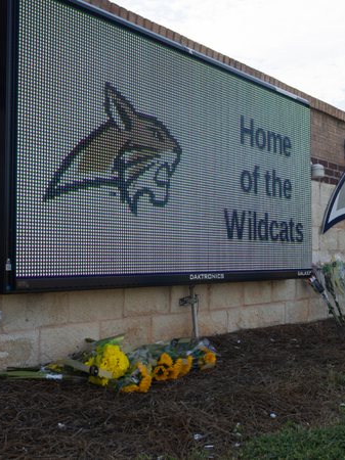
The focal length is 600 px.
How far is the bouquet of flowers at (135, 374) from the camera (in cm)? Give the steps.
Edge pixels: (113, 382), (152, 382)
Actual span ≈ 23.4 cm
Apparent span = 152 − 113 = 39 px
Distance = focal length × actual span ÷ apparent span = 600 × 23.4 ÷ 39 = 360.0 cm
